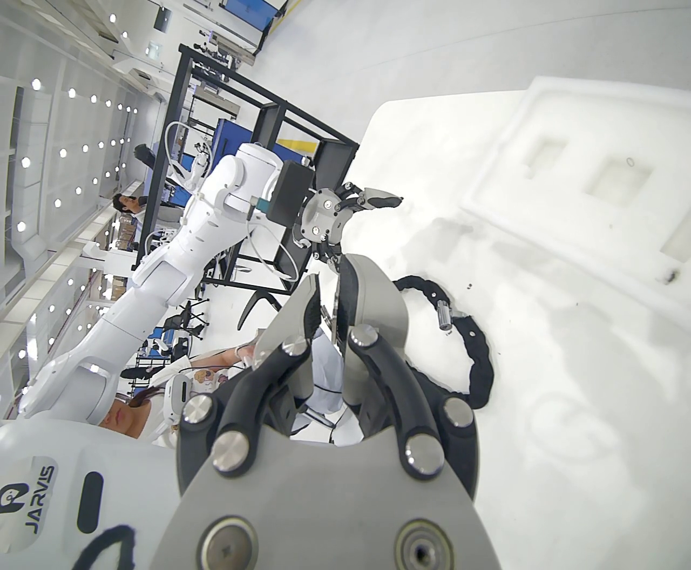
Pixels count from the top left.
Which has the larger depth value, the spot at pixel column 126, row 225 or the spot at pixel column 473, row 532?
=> spot at pixel column 126, row 225
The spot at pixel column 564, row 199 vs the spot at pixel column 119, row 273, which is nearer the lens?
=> spot at pixel column 564, row 199
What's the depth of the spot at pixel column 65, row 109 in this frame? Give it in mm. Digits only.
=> 3571
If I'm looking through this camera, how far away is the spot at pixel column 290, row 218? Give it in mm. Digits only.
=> 283
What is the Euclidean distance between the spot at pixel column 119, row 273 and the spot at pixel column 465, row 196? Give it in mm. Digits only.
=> 5626
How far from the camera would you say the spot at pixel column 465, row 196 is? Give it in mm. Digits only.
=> 389
